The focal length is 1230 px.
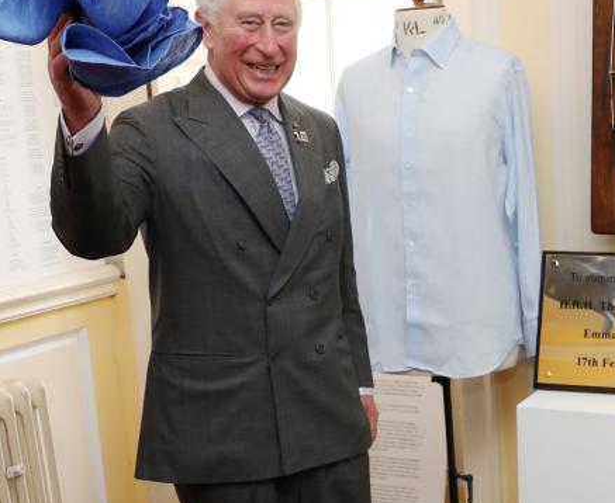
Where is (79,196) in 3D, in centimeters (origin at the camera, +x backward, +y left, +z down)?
(-190, 34, -8)

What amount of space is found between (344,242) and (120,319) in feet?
4.52

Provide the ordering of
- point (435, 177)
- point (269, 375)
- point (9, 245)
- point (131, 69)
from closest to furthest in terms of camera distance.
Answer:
point (131, 69)
point (269, 375)
point (435, 177)
point (9, 245)

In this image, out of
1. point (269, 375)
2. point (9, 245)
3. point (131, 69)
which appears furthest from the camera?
point (9, 245)

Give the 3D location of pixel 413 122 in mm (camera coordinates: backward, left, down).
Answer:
(-2840, -242, -294)

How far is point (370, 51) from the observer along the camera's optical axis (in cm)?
388

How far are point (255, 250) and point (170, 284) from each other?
170mm

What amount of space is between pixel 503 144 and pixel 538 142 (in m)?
0.23

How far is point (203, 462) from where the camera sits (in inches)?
91.5

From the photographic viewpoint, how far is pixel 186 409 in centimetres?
233

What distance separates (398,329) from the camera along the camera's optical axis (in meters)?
2.91

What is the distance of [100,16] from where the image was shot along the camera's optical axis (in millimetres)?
1587

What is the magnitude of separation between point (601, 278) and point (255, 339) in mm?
897

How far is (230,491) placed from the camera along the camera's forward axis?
2.36 m

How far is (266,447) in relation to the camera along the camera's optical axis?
234 centimetres

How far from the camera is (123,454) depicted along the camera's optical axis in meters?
3.79

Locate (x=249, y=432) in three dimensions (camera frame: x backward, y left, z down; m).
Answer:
(-2.33, 0.11, 0.34)

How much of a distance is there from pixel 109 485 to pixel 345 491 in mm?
1439

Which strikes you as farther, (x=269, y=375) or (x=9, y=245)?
(x=9, y=245)

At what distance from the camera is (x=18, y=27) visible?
1530 millimetres

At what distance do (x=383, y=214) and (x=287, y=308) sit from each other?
613 mm

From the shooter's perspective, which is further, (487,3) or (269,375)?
(487,3)
